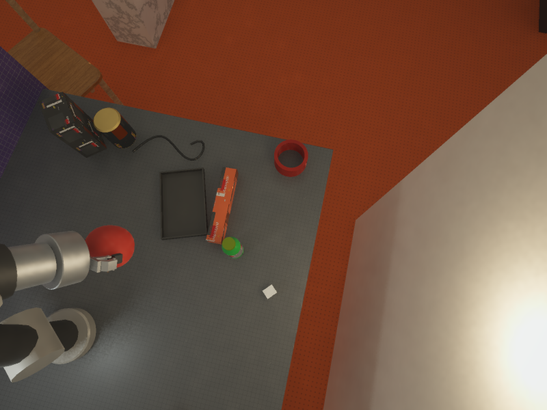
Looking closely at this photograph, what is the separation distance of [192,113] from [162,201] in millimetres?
1098

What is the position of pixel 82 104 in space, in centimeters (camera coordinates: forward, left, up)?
(100.7, 59.3, 31.1)

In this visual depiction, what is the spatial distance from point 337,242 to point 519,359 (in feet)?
4.10

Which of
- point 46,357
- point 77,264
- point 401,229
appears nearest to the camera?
point 77,264

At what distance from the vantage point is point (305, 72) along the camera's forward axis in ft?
6.36

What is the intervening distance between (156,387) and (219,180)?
0.55 metres

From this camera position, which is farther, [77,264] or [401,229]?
[401,229]

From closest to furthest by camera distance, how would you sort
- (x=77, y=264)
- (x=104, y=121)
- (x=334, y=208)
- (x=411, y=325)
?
(x=77, y=264) < (x=411, y=325) < (x=104, y=121) < (x=334, y=208)

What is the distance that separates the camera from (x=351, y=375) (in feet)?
3.83

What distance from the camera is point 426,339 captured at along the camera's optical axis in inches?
26.98

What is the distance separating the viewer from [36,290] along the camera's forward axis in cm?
86.4

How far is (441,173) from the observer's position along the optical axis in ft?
2.60

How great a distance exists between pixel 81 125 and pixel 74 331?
0.52 metres

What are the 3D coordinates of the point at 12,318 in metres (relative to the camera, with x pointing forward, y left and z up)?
(0.660, 0.531, -0.230)

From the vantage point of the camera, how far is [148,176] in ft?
3.10

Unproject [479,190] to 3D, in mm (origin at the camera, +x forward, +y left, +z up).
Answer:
(611, -388, 28)

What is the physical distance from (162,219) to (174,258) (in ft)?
0.38

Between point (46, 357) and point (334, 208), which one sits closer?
point (46, 357)

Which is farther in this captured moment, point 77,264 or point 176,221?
point 176,221

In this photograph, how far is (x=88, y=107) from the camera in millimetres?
1004

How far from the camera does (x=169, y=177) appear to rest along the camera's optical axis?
94.2cm

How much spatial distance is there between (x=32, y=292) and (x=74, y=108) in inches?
19.76

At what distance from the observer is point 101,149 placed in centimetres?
96.0
